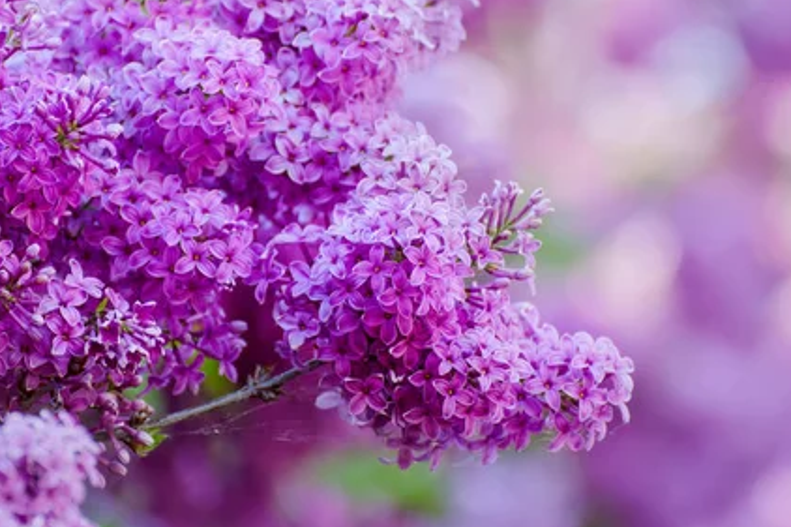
### What's the grasp width for the thin twig @ (237, 396)?
0.003 m

### What depth does the camera see the thin twig @ (237, 396) at?
(a) 0.597 m (b) 0.138 m (c) 0.225 m (d) 0.366 m
a

